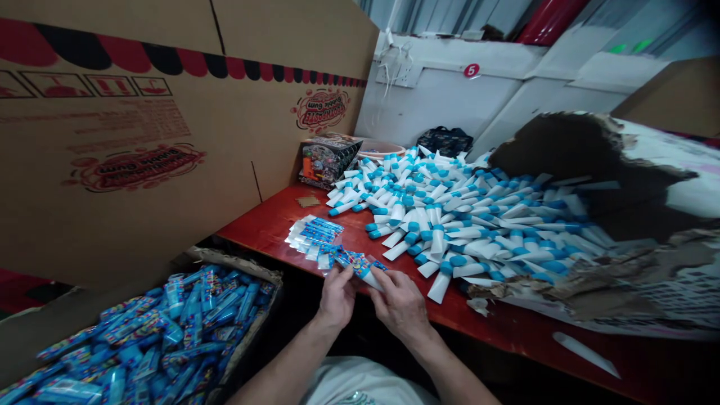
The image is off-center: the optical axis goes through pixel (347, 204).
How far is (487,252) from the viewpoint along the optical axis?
42.9cm

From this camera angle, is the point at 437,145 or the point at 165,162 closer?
the point at 165,162

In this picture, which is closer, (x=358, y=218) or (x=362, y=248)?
(x=362, y=248)

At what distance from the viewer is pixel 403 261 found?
454 millimetres

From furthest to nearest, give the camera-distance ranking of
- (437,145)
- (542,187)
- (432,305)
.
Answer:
(437,145) → (542,187) → (432,305)

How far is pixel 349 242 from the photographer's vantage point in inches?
19.42

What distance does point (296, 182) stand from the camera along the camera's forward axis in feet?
2.268

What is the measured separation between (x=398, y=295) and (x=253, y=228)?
408 millimetres

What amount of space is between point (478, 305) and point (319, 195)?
0.567 metres

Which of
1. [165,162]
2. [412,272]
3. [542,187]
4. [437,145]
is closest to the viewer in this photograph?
[165,162]

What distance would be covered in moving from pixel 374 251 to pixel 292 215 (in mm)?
275

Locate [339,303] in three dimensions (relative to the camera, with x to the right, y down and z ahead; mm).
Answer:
(-12, 208, 280)

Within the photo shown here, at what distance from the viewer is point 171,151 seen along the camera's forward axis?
0.273m

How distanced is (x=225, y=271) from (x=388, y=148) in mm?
978

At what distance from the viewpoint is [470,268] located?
0.397 m

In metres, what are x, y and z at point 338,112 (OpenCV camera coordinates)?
(-0.036, -0.484, 0.708)

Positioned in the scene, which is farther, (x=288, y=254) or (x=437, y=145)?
(x=437, y=145)

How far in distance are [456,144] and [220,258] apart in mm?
1033

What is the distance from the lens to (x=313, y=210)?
0.568 m

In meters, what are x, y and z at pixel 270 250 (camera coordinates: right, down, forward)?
(-0.186, 0.150, 0.429)

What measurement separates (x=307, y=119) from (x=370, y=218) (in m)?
0.452

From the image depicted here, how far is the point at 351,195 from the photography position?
0.620 meters

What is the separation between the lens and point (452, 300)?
0.390 m
